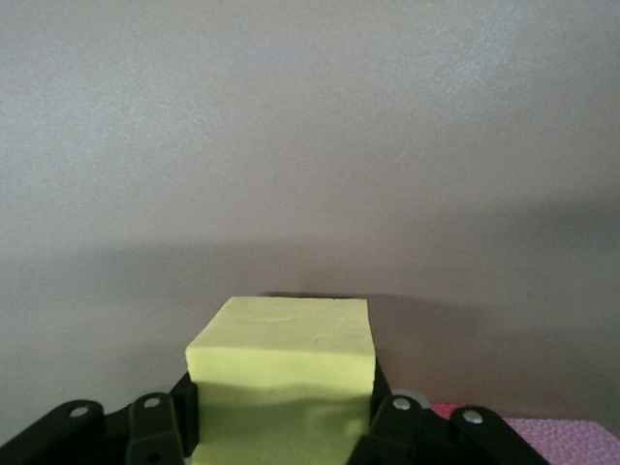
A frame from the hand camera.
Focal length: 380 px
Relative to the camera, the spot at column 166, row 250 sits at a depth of 195mm.
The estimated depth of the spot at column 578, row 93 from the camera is 164mm.
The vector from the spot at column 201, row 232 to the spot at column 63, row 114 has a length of 91mm.
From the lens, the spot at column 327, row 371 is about 115mm away.
